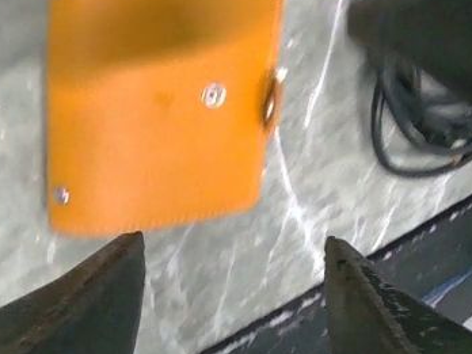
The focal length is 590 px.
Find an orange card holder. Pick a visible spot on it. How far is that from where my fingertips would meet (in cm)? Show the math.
Where the fingertips would meet: at (233, 247), depth ~ 14.9 cm
Orange card holder: at (164, 90), depth ~ 20.9 cm
Forward = object depth - fingertip depth = 20.9 - 14.9 = 6.0 cm
Right of the fingertips ~ -2.7 cm
Down from the fingertips ~ -4.9 cm
Total distance = sqrt(forward**2 + right**2 + down**2) = sqrt(6.0**2 + (-2.7)**2 + (-4.9)**2) = 8.2 cm
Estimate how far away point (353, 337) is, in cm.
10.8
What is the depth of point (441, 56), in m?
0.174
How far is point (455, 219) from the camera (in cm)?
39.7
